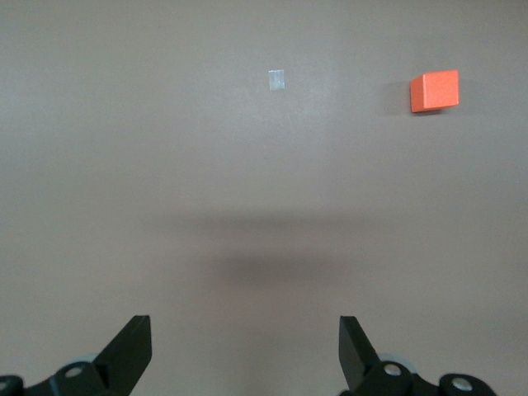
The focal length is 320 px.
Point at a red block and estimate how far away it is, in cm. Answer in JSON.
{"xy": [433, 90], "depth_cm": 45.6}
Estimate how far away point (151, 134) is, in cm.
53.0
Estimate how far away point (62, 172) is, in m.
0.548
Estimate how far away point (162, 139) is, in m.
0.531
